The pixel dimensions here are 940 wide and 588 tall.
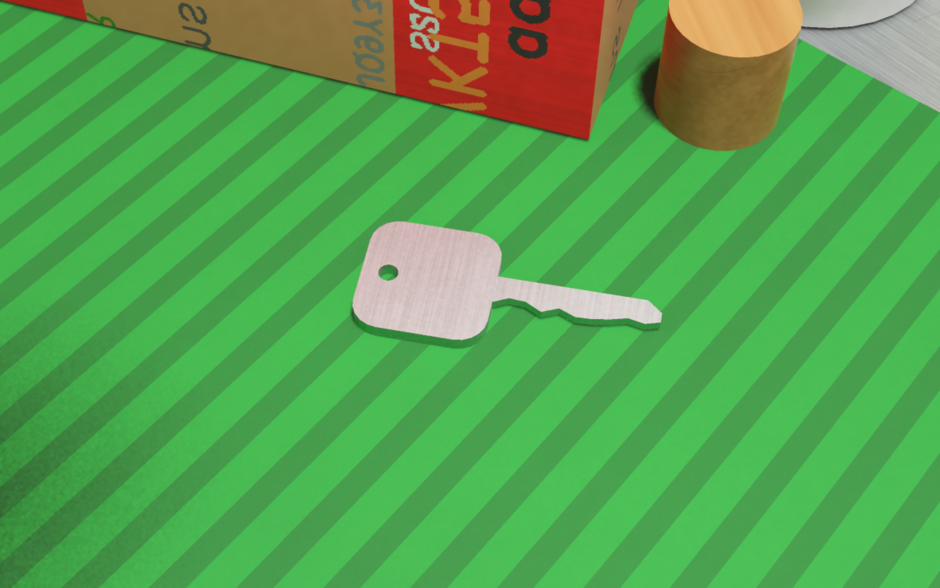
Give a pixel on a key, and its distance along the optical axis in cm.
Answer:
[464,289], 30.6 cm

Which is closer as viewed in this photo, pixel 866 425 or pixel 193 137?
pixel 866 425

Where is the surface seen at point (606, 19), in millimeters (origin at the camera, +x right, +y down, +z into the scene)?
(27, -55, 311)

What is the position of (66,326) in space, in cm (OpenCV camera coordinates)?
(-7.8, 0.6, 30.3)

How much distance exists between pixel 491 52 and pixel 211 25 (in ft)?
0.212

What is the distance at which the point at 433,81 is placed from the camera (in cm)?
33.4

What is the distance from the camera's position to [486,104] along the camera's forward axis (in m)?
0.334

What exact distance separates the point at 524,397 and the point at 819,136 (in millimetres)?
93

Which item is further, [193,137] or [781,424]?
[193,137]

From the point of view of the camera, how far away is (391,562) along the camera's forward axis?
27.4 cm

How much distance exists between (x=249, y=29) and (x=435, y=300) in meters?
0.079

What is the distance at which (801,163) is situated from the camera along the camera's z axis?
33.1 centimetres

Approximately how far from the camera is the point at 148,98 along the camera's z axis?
0.340 m

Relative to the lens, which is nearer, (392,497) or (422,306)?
(392,497)

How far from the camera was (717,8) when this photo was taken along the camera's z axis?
319 millimetres

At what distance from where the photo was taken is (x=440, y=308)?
30.3cm

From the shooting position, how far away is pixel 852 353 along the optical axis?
0.991ft

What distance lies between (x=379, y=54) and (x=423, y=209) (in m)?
0.036
